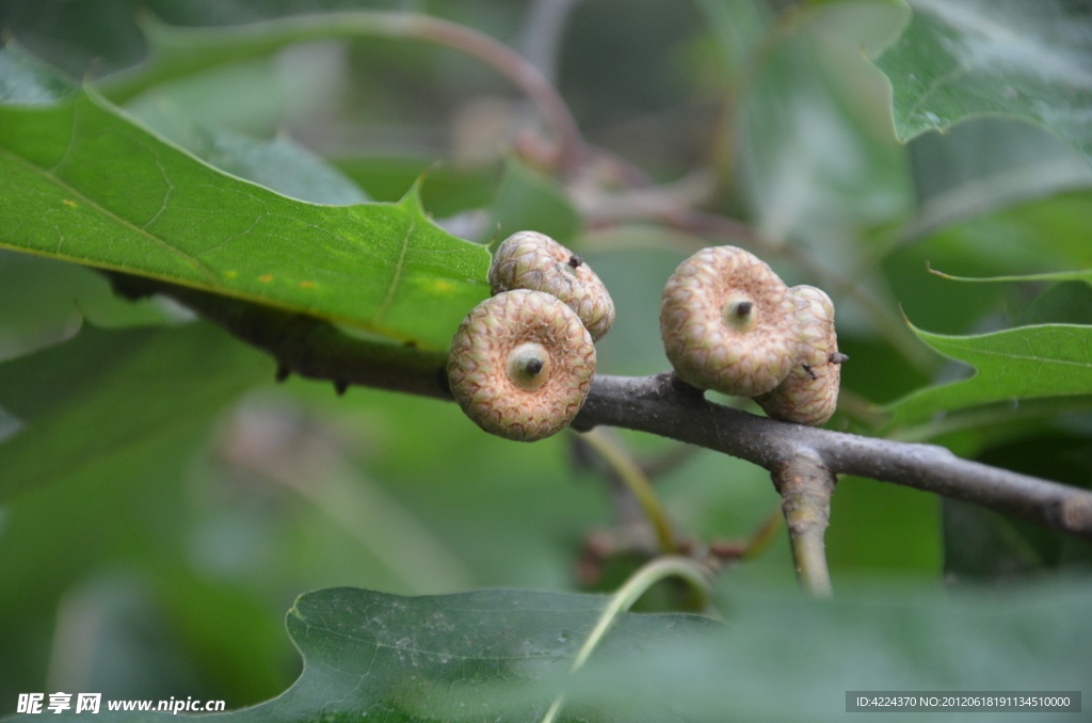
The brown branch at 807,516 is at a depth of 3.7 inches.
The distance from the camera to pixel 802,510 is 3.8 inches.
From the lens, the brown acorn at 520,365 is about 3.8 inches away.
